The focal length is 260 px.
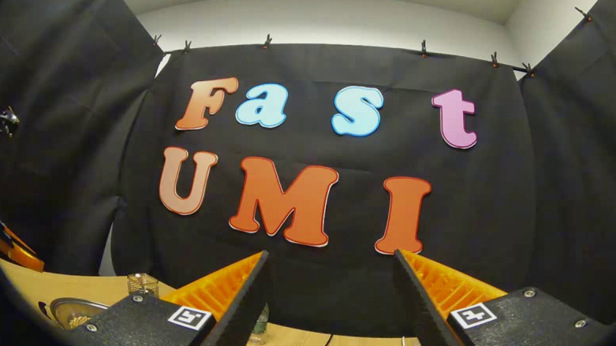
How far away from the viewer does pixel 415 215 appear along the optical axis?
2.486 ft

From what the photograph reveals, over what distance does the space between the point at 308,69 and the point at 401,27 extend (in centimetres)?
154.6

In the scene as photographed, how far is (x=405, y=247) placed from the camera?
747mm

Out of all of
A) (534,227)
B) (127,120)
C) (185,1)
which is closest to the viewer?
(534,227)

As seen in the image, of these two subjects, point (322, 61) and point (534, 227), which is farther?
point (322, 61)

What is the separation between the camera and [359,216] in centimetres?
80.0

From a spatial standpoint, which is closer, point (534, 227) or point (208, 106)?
point (534, 227)

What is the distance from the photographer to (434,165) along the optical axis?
77.7 cm

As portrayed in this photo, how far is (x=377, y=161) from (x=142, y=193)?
100.5 centimetres

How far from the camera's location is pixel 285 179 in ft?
2.817

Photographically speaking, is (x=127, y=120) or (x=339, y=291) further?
(x=127, y=120)

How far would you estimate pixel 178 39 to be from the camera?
2044 millimetres

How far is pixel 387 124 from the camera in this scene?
82.5 centimetres

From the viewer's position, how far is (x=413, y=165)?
792mm

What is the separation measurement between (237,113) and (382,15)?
1923 millimetres

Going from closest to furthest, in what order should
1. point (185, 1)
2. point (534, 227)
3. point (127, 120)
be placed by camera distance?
point (534, 227) < point (127, 120) < point (185, 1)

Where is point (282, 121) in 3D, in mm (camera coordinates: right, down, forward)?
(-93, -209, 902)

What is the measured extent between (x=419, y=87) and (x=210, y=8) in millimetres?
2632

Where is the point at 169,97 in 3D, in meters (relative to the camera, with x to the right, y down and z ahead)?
(-0.692, -0.392, 1.059)

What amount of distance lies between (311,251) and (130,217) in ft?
2.785

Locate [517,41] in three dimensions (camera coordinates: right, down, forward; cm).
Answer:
(207.9, -142.4, 153.2)

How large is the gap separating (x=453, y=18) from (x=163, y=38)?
313.8cm

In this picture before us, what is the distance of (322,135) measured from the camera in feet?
2.828
